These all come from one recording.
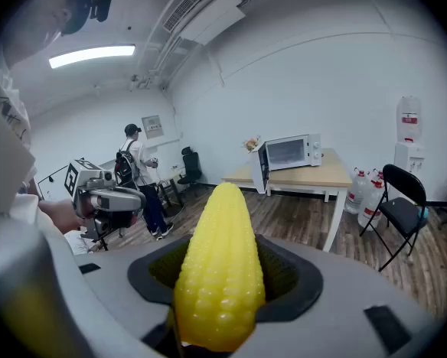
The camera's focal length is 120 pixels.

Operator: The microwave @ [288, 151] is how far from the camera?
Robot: 0.8 m
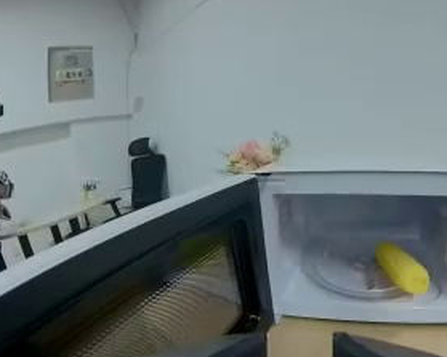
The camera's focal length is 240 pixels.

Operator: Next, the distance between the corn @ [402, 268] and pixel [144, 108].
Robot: 2.7 m
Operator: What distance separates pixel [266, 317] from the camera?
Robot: 0.3 m
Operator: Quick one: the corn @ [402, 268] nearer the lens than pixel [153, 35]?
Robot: yes
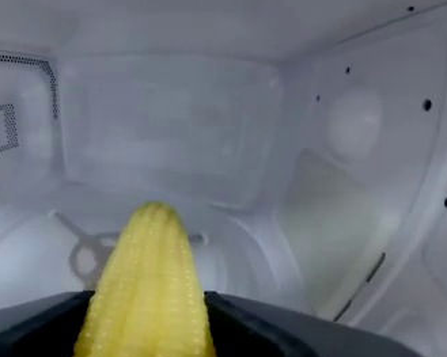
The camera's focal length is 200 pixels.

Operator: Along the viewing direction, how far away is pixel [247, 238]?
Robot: 0.2 m
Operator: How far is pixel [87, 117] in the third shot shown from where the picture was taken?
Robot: 0.2 m
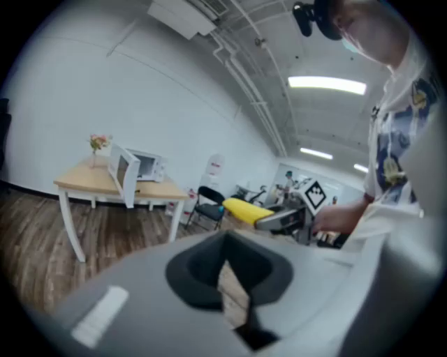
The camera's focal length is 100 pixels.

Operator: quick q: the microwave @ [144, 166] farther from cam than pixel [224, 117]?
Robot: no
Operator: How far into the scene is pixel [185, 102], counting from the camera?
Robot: 1.4 m
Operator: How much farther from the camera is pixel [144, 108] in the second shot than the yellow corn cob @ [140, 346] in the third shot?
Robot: 2.5 m
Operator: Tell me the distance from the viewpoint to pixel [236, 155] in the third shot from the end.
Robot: 0.6 m
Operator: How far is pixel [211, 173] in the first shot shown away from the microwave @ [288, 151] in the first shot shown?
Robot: 2.2 m
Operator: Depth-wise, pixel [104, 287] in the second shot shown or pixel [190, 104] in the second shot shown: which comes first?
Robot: pixel [104, 287] in the second shot shown
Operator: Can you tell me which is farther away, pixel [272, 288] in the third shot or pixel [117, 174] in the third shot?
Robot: pixel [117, 174] in the third shot
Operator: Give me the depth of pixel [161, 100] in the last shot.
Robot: 1.2 m
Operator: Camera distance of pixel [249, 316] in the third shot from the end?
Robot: 0.3 m
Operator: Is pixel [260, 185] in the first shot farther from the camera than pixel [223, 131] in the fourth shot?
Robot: no
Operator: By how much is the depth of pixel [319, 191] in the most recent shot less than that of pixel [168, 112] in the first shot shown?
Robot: 2.6 m
